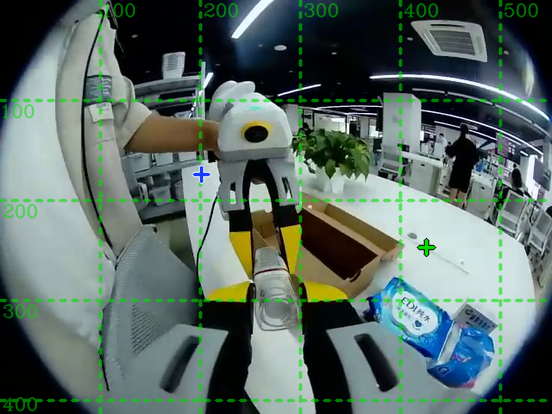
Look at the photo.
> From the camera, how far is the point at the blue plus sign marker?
48.6 inches
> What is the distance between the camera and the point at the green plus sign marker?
15.9 inches
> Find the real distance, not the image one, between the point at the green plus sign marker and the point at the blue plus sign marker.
53.1 inches
